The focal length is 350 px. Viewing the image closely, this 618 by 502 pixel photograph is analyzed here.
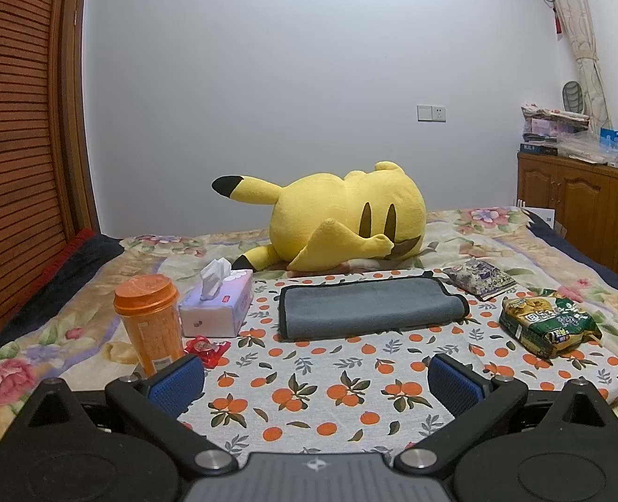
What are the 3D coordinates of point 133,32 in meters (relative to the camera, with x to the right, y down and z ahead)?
(-1.028, -1.302, 1.551)

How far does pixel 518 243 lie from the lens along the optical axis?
0.932m

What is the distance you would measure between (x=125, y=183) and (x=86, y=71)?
0.795 metres

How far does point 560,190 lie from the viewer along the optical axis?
58.45 inches

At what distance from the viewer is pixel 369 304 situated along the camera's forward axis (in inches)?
22.74

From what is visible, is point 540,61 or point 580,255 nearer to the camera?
point 580,255

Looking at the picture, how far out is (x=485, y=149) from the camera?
6.080ft

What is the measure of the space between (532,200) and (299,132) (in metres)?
1.426

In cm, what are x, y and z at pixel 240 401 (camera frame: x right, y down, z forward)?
(-8.3, 17.8, 38.1)

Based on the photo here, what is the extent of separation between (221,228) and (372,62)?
126.7 cm

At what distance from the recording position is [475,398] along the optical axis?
0.091m

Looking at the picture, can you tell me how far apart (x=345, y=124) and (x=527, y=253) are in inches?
49.30

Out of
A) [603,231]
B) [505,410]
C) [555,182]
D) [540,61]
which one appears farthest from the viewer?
[540,61]

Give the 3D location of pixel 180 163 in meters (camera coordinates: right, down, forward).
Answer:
(-0.718, -0.498, 1.817)

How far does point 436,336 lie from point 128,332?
42.9cm

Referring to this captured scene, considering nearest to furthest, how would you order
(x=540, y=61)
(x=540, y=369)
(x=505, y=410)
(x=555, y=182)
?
(x=505, y=410)
(x=540, y=369)
(x=555, y=182)
(x=540, y=61)

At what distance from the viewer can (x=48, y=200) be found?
30.09 inches

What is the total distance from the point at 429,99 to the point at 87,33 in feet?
6.993

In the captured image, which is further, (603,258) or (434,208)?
(434,208)

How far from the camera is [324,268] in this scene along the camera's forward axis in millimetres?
794

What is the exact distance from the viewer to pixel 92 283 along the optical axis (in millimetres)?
722

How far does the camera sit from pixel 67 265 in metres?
0.754

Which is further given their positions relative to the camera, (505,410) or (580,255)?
(580,255)
